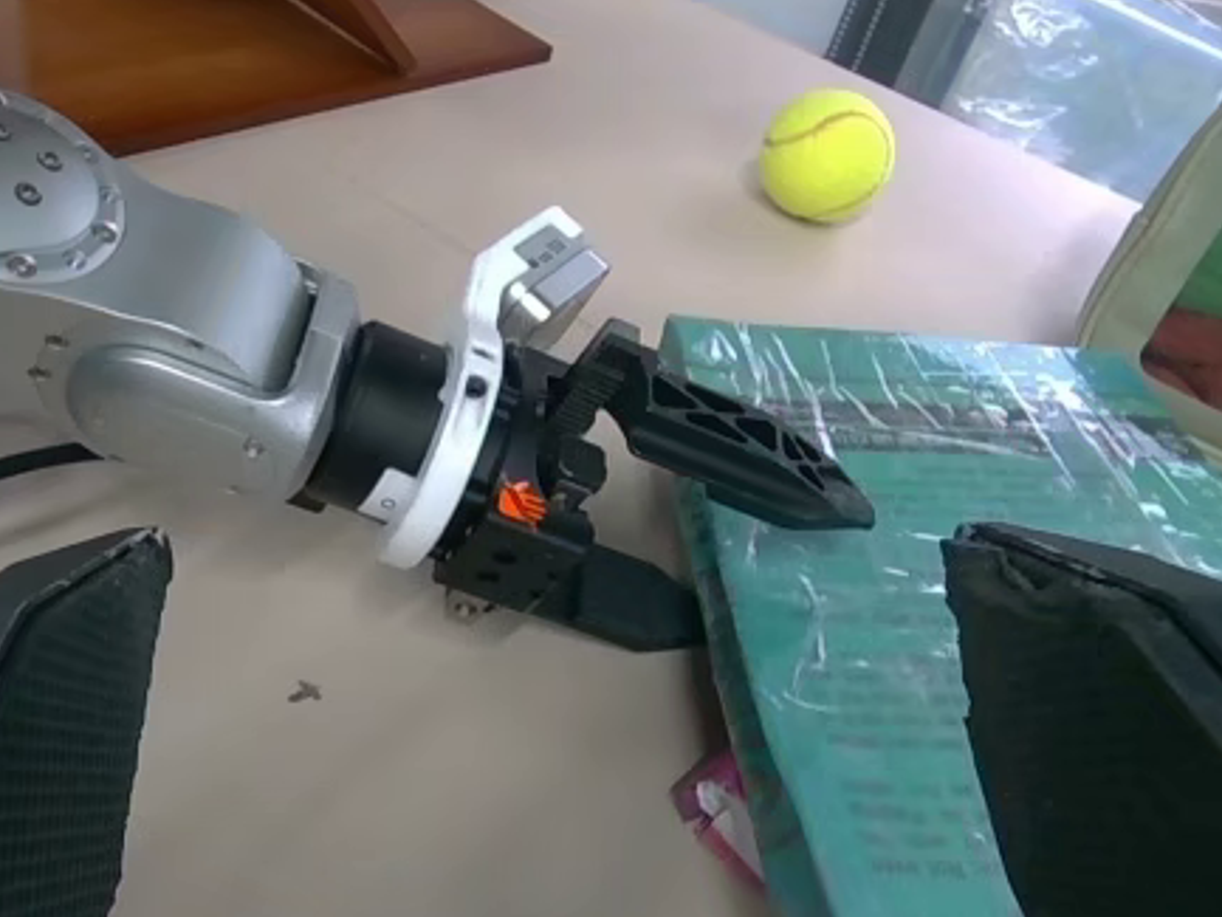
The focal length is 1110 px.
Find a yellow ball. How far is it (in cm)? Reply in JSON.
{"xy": [825, 156], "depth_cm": 50.0}
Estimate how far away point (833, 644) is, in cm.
27.5
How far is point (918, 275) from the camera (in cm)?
51.9
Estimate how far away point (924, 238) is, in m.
0.547
